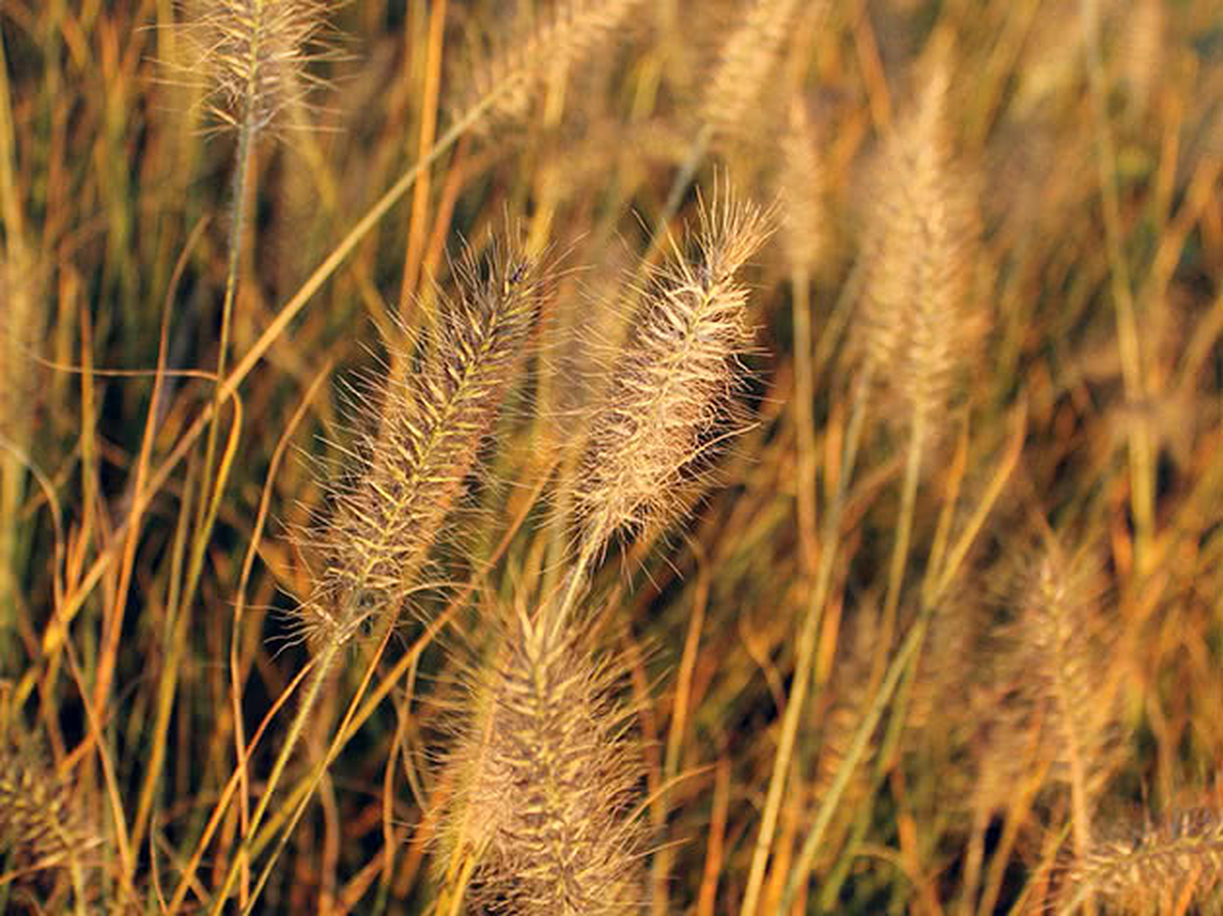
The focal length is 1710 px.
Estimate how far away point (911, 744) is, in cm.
55.4
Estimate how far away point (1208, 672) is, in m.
0.599
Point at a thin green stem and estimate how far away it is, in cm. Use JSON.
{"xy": [901, 536], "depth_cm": 50.4}
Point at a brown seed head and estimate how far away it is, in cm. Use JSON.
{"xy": [919, 261], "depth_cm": 50.3}
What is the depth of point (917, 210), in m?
0.502
